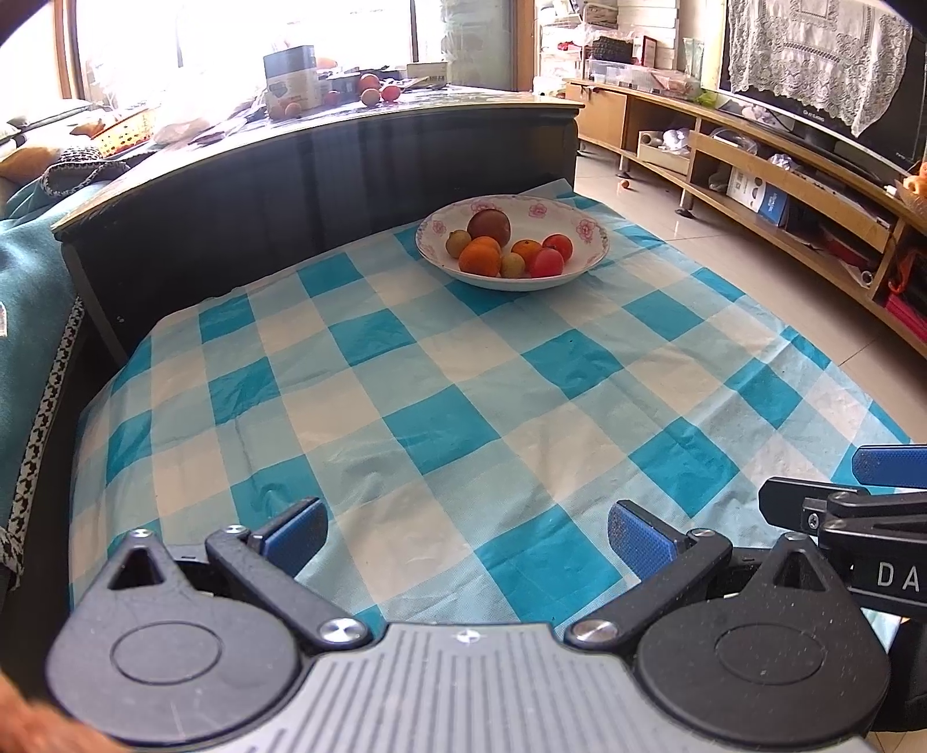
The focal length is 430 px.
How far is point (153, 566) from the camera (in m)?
0.071
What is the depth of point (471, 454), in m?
0.256
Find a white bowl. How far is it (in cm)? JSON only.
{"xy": [586, 231], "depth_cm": 39.9}
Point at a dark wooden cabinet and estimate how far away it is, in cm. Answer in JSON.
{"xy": [289, 191], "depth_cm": 38.1}
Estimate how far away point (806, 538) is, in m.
0.076
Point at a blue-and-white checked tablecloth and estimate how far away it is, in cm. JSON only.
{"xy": [440, 429], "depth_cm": 27.0}
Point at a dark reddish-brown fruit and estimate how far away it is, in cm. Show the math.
Location: (489, 225)
Endpoints: (469, 219), (511, 232)
Apparent span = √((511 − 469)² + (232 − 219)²) = 44 px
Physical span ≈ 4.1 cm
Depth = focal length × physical span ÷ apparent span = 430 × 4.1 ÷ 44 = 40.1 cm
